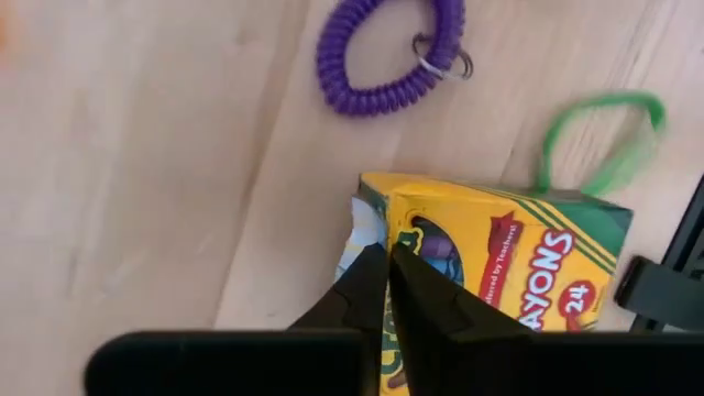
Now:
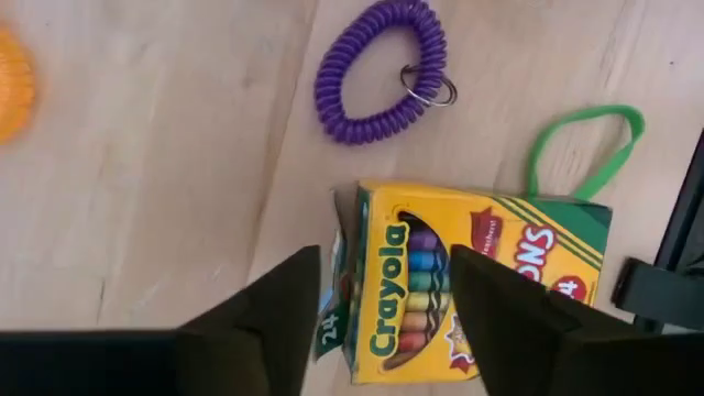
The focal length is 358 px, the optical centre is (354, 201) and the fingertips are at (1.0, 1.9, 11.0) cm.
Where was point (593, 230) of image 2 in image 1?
[612, 234]
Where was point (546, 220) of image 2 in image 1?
[567, 224]
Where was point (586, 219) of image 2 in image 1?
[608, 223]
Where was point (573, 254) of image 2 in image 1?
[589, 259]
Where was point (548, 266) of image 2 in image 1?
[562, 271]
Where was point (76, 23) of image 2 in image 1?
out of view
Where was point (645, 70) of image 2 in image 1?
[674, 55]
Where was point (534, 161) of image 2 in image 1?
[548, 148]
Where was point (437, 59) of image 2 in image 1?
[453, 27]
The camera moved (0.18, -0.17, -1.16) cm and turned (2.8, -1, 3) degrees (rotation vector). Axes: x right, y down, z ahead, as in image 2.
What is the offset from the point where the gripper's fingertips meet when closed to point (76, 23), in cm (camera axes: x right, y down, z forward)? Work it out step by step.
Same point in image 1: out of view, so can't triangulate
Depth ≈ 11.7 cm
Right of the camera = (x − centre x) × depth ÷ focal length = (76 − 354) × 11.7 ÷ 358 = -9.1 cm
Down from the camera = (y − centre y) × depth ÷ focal length = (23 − 201) × 11.7 ÷ 358 = -5.8 cm
Offset = (right, down, depth) − fingertips = (-9.1, -5.8, 11.7) − (1.0, 1.9, 11.0) = (-10.1, -7.7, 0.7) cm
Would the fingertips close on that exact spot? no
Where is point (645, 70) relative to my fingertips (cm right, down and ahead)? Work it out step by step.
Same point in image 1: (674, 55)
Lens distortion: small
Corrected for the turn = (674, 55) rotated by (-2.8, 1, -3) degrees = (671, 56)
Parallax in x = 671 − 645 = 26 px
Pixels from centre = 671 − 354 = 317 px
Depth = (focal length × move right − pixels from centre × move ahead) ÷ parallax = (358 × 0.18 − 317 × (-1.16)) ÷ 26 = (64.44 − (-367.72)) ÷ 26 = 432.16 ÷ 26 = 16.6 cm
Right of the camera ≈ 13.7 cm
Down from the camera ≈ -6.1 cm
Offset = (right, down, depth) − fingertips = (13.7, -6.1, 16.6) − (1.0, 1.9, 11.0) = (12.7, -8.0, 5.6) cm
Would the fingertips close on that exact spot? no
